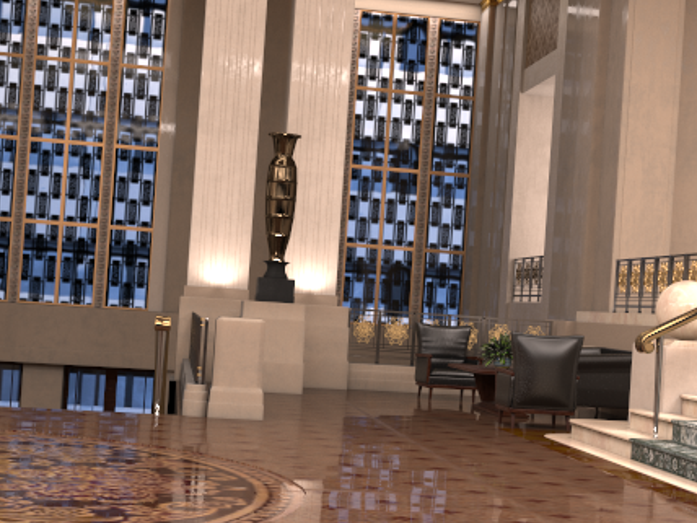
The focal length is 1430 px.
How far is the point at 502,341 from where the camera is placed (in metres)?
14.2

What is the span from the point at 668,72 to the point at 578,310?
120 inches

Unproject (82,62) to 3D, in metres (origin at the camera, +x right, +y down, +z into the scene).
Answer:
(-4.35, -3.26, 24.03)

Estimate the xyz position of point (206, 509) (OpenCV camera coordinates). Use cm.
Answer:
(-64, 112, 653)

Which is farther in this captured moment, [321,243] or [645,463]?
[321,243]

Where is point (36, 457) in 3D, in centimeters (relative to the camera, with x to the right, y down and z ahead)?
(-175, 110, 820)

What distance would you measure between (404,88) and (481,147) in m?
1.72

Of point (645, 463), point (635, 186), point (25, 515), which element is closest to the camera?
point (25, 515)

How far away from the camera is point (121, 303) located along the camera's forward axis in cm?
2401

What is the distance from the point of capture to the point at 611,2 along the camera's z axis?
17.5 meters

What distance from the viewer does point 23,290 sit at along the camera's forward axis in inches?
939

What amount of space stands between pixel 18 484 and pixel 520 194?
15947 mm

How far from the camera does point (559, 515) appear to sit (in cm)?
691

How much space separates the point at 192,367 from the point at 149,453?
474 centimetres

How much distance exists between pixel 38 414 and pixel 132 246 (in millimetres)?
13310

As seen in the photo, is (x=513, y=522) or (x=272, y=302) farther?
(x=272, y=302)

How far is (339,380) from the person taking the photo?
1672cm

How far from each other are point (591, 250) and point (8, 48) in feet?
36.7

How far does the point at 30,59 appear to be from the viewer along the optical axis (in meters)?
23.9

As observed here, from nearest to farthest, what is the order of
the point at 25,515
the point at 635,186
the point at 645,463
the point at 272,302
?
the point at 25,515 < the point at 645,463 < the point at 272,302 < the point at 635,186

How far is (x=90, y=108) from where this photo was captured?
78.9ft

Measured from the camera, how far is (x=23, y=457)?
8.16m

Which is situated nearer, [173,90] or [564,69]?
[564,69]
